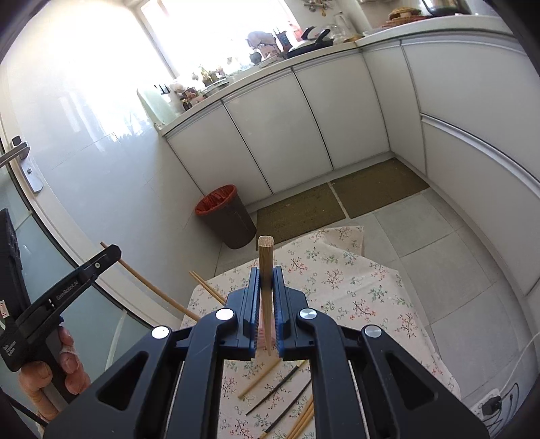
From the viewpoint of this photo, the spot at pixel (340, 131) is 40.3 in away.
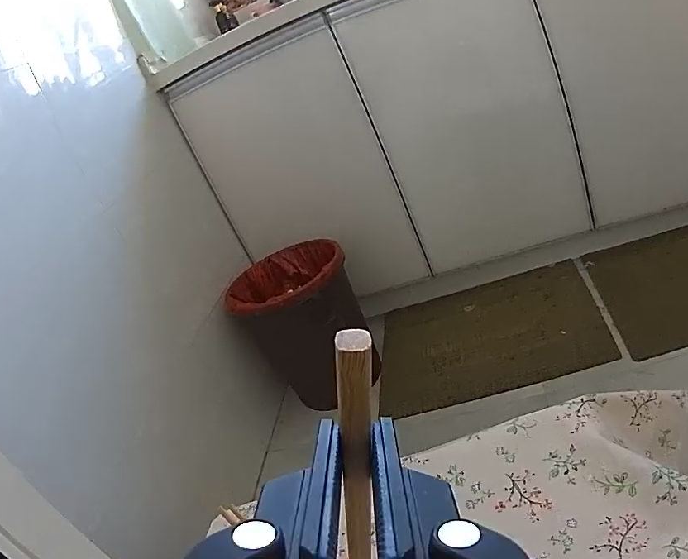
From the viewpoint of this photo, the spot at pixel (439, 431) is 35.2 in away.
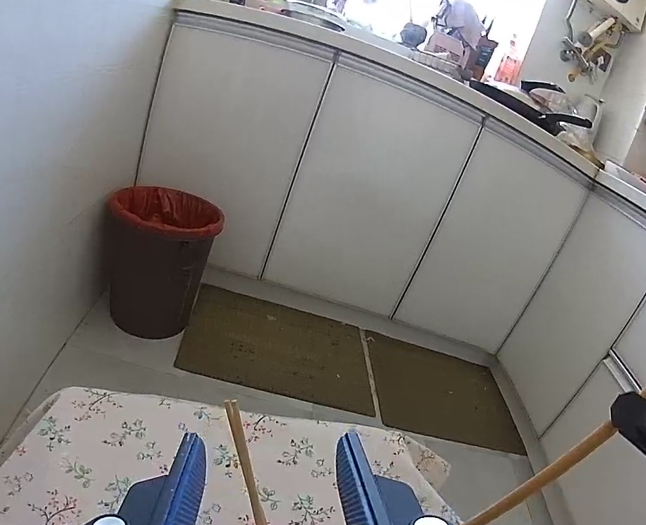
From the viewpoint of this photo, the spot at pixel (188, 112) is 39.2 in away.
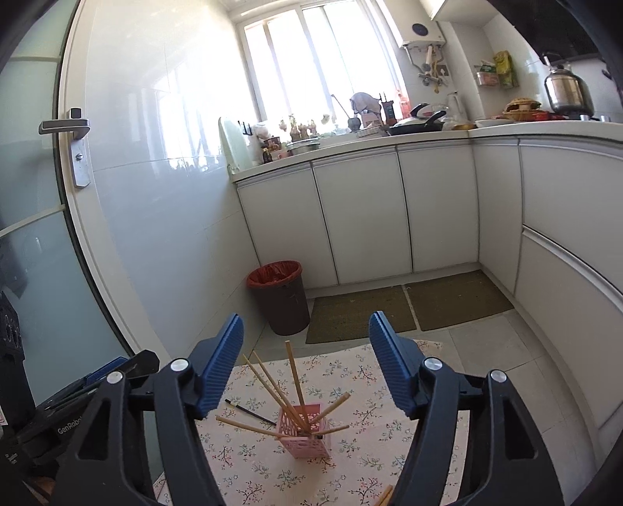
From the viewpoint of this photo, the spot at pixel (399, 333) is 36.3 in away.
